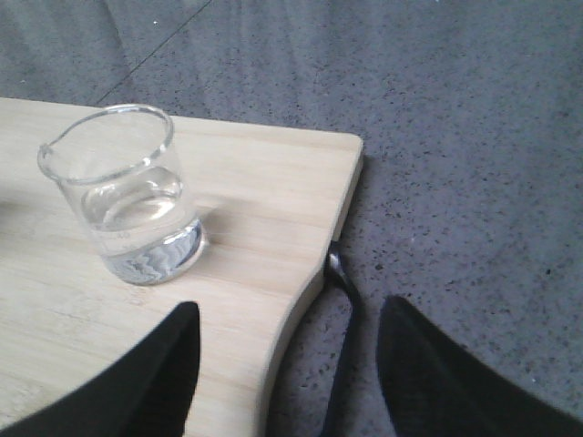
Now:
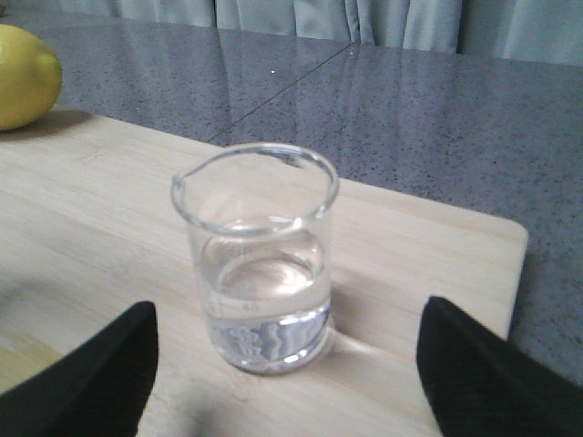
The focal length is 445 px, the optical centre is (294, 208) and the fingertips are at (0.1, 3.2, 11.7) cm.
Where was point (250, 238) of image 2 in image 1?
[114, 182]
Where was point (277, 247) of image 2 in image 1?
[145, 186]
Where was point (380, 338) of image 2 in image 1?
[242, 241]
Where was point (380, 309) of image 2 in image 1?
[244, 220]
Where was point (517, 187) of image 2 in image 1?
[369, 103]
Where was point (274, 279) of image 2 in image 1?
[146, 211]
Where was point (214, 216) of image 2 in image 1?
[84, 172]
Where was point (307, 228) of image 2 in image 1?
[159, 164]
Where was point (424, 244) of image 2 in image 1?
[282, 164]
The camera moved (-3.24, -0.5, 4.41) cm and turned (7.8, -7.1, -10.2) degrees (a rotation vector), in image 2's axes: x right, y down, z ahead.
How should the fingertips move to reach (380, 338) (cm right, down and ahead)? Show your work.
Match in image 1: (242, 241)
Lens distortion: small
Corrected for the turn = (242, 241) rotated by (-7.8, 7.1, 10.2) degrees = (286, 297)
Shift in x = 286 - 380 = -94 px
Pixels from centre = 286 - 294 = -8 px
Depth = (focal length × move right - pixels from centre × move ahead) / shift = (445 × (-3.24) - (-8) × 4.41) / (-94) = (-1441.8 - (-35.28)) / (-94) = -1406.52 / (-94) = 15.0 cm
Right of the camera = (x - centre x) × depth / focal length = (380 - 294) × 15.0 / 445 = 2.9 cm
Down from the camera = (y - centre y) × depth / focal length = (338 - 208) × 15.0 / 445 = 4.4 cm
From the fingertips = (right, down, depth) - fingertips = (2.9, 4.4, 15.0) - (0.1, 3.2, 11.7) = (2.8, 1.2, 3.3) cm
If I closed now, would that point be between the fingertips? no
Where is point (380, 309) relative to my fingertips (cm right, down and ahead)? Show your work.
Match in image 1: (244, 220)
Lens distortion: small
Corrected for the turn = (244, 220) rotated by (-7.8, 7.1, 10.2) degrees = (292, 276)
Shift in x = 292 - 380 = -88 px
Pixels from centre = 292 - 294 = -2 px
Depth = (focal length × move right - pixels from centre × move ahead) / shift = (445 × (-3.24) - (-2) × 4.41) / (-88) = (-1441.8 - (-8.82)) / (-88) = -1432.98 / (-88) = 16.3 cm
Right of the camera = (x - centre x) × depth / focal length = (380 - 294) × 16.3 / 445 = 3.2 cm
Down from the camera = (y - centre y) × depth / focal length = (309 - 208) × 16.3 / 445 = 3.7 cm
From the fingertips = (right, down, depth) - fingertips = (3.2, 3.7, 16.3) - (0.1, 3.2, 11.7) = (3.1, 0.5, 4.6) cm
If I closed now, would that point be between the fingertips? no
